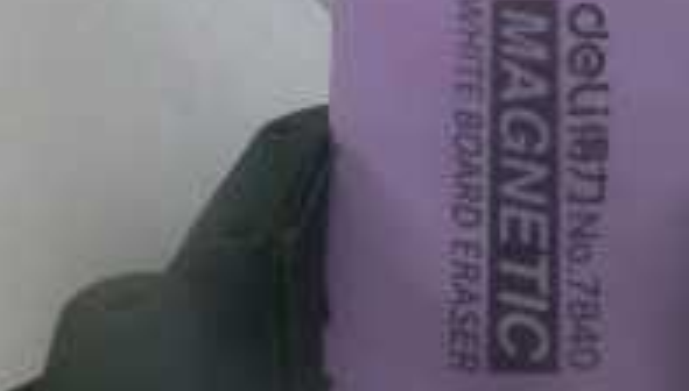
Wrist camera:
How far away from the viewer does the surface at column 512, row 221 sit?
3.1 inches
The surface at column 386, row 312 to the eraser @ column 533, row 169, how far?
0.8 inches
How far does the camera sit from the eraser @ column 533, row 169?
3.1 inches
Could you tell me how far apart the surface at column 473, row 333 and the surface at column 264, row 190 really are?
1.0 inches
Roughly how far is the surface at column 683, row 382 from the surface at column 512, row 221 in the actual scene?
0.9 inches
Find the depth of the surface at column 386, row 312.
3.2 inches
Find the distance between the surface at column 683, row 382 and the camera.
3.0 inches
